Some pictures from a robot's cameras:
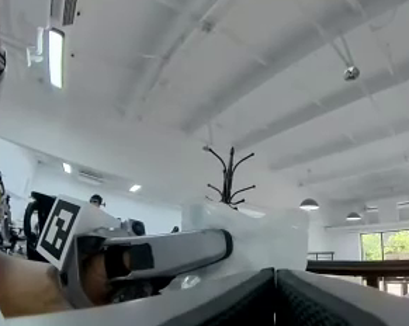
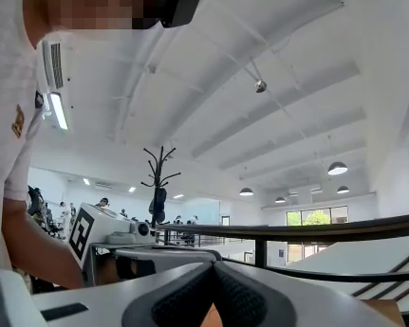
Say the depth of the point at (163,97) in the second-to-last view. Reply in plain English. Depth: 4.52 metres.
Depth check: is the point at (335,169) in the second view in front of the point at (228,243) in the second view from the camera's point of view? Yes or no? yes
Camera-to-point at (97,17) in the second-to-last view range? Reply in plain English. 2.98 metres or so.
